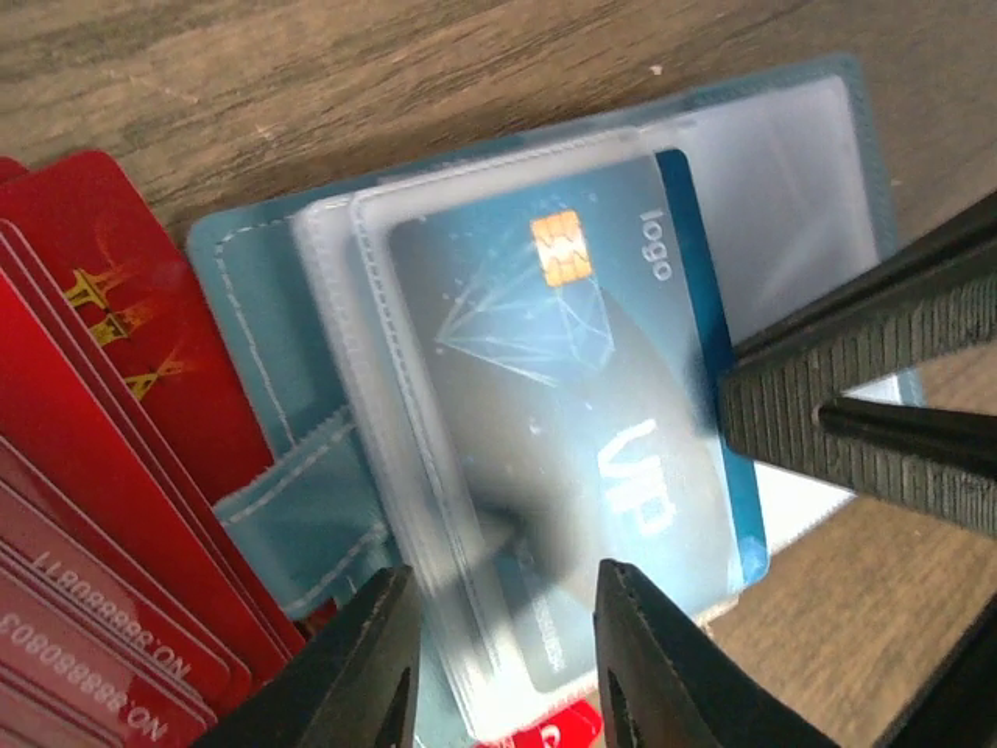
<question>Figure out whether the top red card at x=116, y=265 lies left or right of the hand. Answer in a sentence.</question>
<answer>The top red card at x=116, y=265 is positioned to the gripper's left.</answer>
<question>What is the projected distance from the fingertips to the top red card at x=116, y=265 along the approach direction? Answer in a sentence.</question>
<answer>Moving straight along its axis, the tool tip reaches the level of the top red card at x=116, y=265 after 15 millimetres.</answer>
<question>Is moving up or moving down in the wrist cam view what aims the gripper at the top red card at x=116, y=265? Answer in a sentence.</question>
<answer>In the wrist camera frame, the gripper points at the top red card at x=116, y=265 by going up.</answer>
